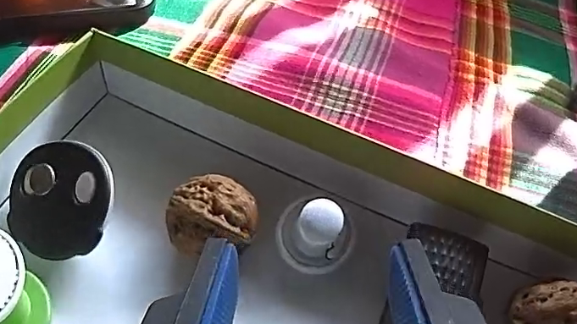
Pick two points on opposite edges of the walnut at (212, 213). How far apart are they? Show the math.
Physical size ≈ 3.0 cm
Edges: (165, 221), (256, 206)
Apparent size = √((256 − 165)² + (221 − 206)²) = 92 px
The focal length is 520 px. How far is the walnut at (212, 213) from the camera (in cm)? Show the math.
Depth = focal length × physical size ÷ apparent size = 520 × 3.0 ÷ 92 = 17.0 cm
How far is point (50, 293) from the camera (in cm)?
15.4
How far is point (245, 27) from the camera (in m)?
0.25
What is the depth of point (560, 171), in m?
0.21
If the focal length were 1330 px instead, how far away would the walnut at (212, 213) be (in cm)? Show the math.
Depth = focal length × physical size ÷ apparent size = 1330 × 3.0 ÷ 92 = 43.4 cm
